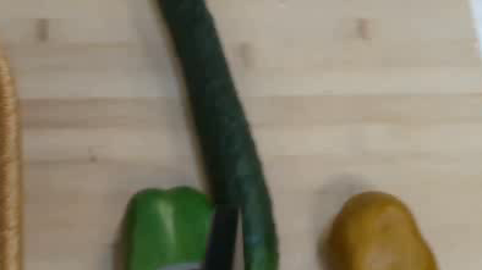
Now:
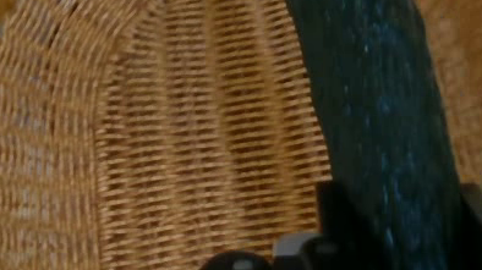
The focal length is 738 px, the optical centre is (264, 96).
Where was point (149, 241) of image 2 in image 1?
out of view
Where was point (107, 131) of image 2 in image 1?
out of view
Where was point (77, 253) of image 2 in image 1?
out of view
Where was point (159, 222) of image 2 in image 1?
out of view
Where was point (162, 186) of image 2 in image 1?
out of view
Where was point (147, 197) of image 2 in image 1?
out of view
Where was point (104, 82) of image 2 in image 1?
out of view
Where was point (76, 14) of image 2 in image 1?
out of view
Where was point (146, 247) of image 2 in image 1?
out of view
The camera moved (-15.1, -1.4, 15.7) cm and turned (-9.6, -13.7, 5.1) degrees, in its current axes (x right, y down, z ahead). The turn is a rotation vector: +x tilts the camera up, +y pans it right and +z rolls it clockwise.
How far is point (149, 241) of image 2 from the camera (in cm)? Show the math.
Same point in image 1: out of view, so can't triangulate
Depth ≈ 37.1 cm
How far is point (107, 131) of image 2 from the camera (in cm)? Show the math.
Same point in image 1: out of view, so can't triangulate
Depth ≈ 39.4 cm
